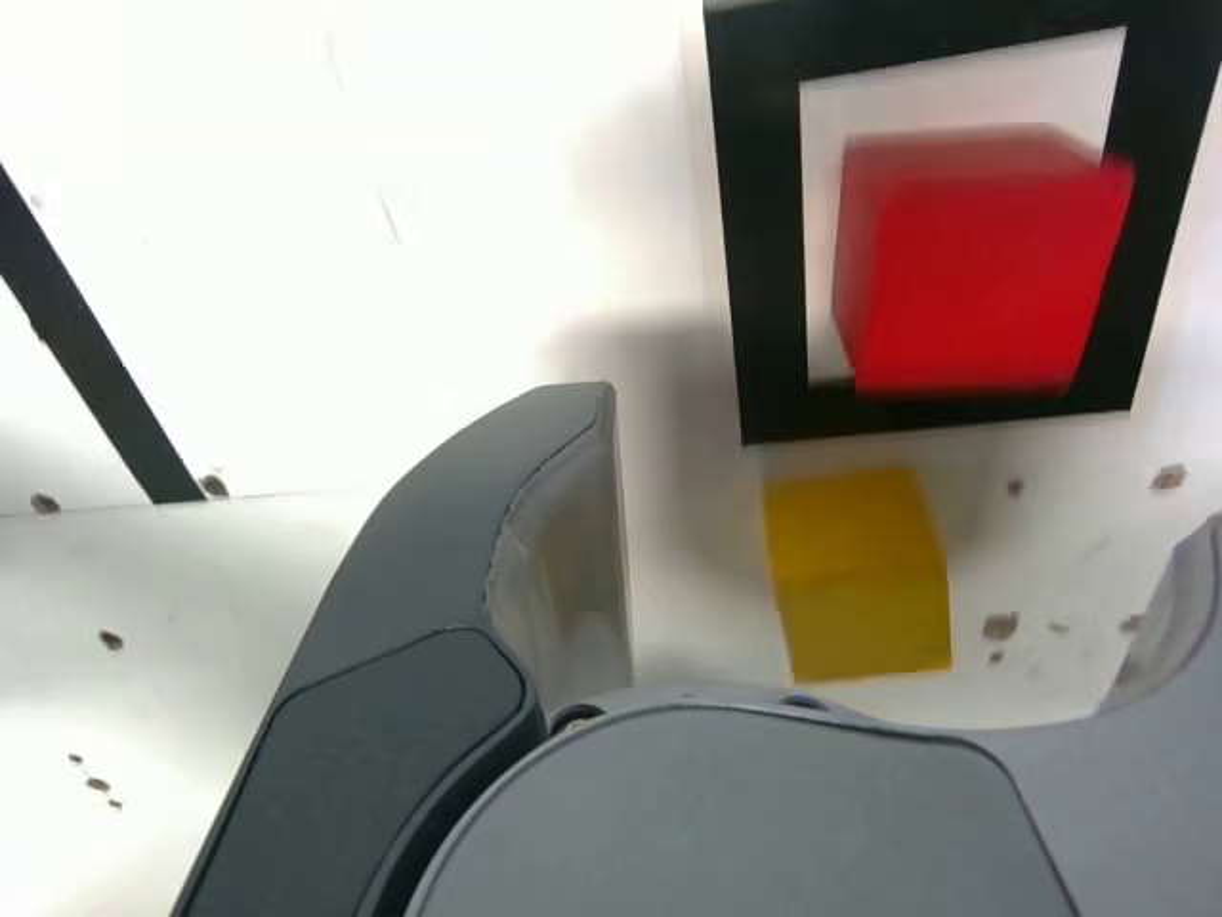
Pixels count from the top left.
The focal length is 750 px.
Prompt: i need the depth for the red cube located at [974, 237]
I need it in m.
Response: It's roughly 0.128 metres from the lens.

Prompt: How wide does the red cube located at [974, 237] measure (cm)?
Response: That'd be about 5.0 centimetres.

